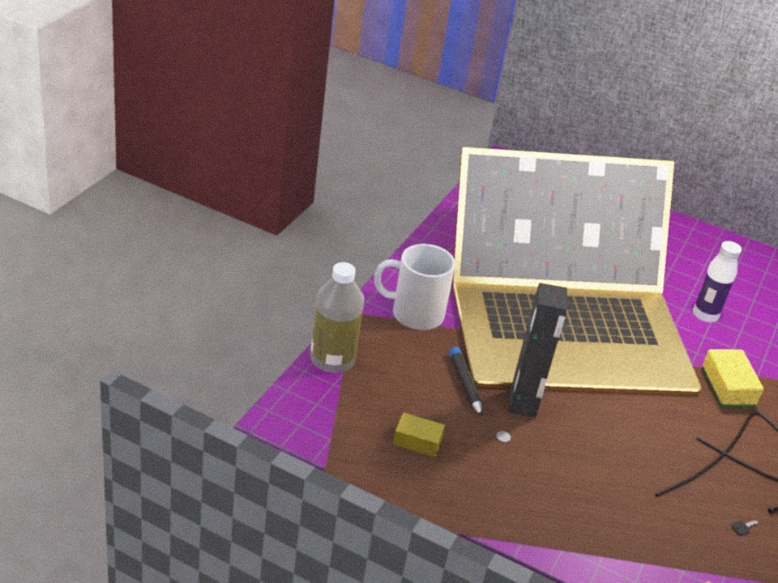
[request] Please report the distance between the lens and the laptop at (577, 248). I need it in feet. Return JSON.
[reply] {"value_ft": 6.1}
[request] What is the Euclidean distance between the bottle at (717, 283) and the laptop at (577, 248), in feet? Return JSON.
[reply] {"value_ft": 0.7}
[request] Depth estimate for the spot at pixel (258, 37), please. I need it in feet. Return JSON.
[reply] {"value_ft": 8.7}
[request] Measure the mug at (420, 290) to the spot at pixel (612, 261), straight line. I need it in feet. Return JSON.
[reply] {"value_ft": 1.2}
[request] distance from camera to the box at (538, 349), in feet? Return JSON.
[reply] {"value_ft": 5.1}
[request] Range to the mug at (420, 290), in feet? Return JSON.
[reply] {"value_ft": 5.6}
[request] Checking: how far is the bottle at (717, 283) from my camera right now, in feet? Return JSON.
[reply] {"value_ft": 5.9}
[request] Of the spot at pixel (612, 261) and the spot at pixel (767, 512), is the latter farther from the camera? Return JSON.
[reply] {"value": false}
